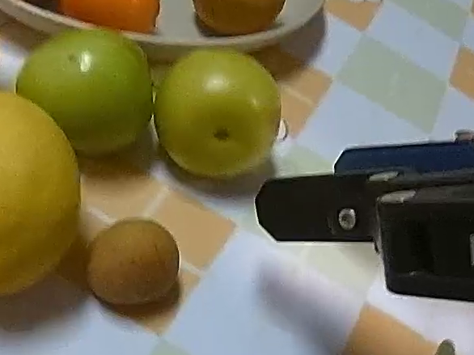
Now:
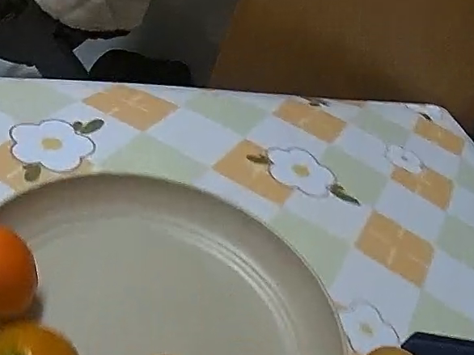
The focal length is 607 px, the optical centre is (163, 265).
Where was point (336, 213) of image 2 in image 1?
out of view
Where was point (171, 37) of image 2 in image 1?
out of view
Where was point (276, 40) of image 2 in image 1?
out of view
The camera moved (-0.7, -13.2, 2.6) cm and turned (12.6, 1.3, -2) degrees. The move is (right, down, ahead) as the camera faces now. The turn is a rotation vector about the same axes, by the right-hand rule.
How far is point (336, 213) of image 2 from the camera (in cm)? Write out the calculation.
Match in image 1: out of view, so can't triangulate
Depth ≈ 41.1 cm
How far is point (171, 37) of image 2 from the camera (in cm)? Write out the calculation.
Match in image 1: out of view, so can't triangulate
Depth ≈ 123.4 cm
